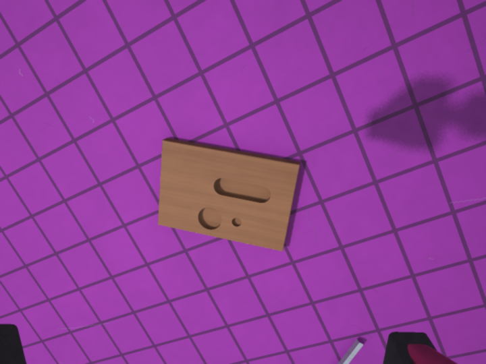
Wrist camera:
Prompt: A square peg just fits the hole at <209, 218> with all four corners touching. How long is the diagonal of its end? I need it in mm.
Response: 20 millimetres

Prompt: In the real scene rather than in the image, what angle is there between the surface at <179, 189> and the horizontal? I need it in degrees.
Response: 0°

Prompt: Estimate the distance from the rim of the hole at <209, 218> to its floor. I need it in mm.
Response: 5 millimetres

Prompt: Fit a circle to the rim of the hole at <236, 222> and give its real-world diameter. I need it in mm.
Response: 8 millimetres

